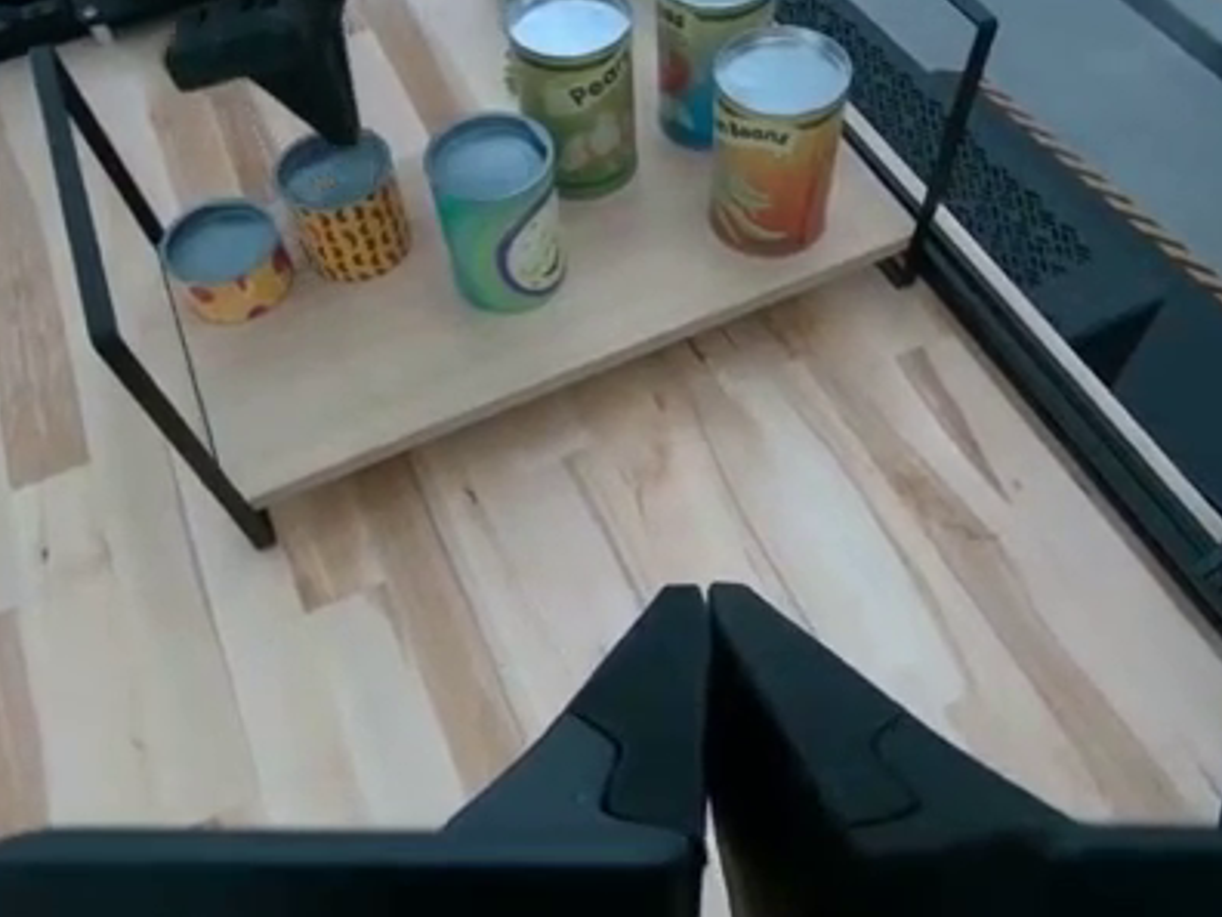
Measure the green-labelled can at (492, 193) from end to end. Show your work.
True size: about 10.0 cm
Edges: (486, 116), (502, 310)
Apparent size = sqrt((502 - 486)^2 + (310 - 116)^2) = 195 px
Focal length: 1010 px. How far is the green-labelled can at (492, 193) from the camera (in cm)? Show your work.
Depth = focal length * true size / apparent size = 1010 * 10.0 / 195 = 51.8 cm
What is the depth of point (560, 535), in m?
0.531
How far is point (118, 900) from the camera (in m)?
0.034
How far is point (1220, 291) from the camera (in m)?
1.662
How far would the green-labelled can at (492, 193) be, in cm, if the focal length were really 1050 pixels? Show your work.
Depth = focal length * true size / apparent size = 1050 * 10.0 / 195 = 53.8 cm
